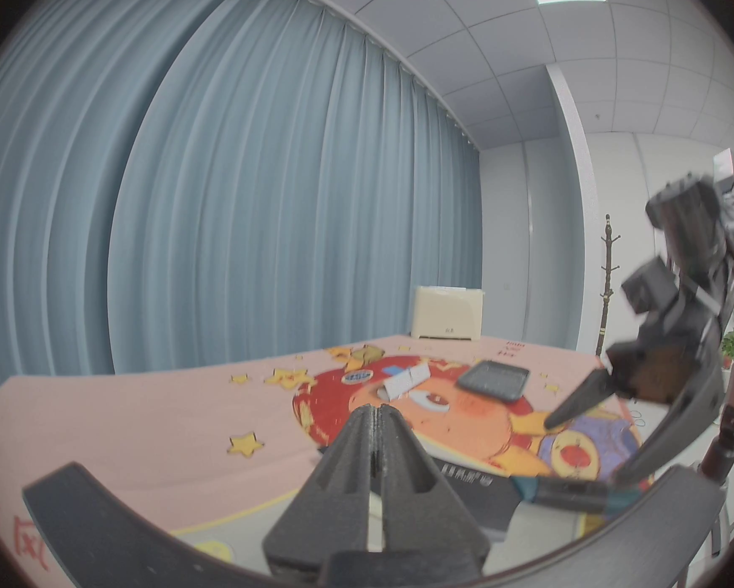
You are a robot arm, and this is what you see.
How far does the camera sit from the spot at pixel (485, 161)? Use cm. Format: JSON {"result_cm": 254}
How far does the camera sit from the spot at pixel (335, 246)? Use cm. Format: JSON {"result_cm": 112}
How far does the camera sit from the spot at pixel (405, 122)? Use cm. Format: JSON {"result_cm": 139}
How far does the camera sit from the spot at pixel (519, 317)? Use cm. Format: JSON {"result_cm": 230}
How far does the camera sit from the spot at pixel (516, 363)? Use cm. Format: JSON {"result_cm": 44}
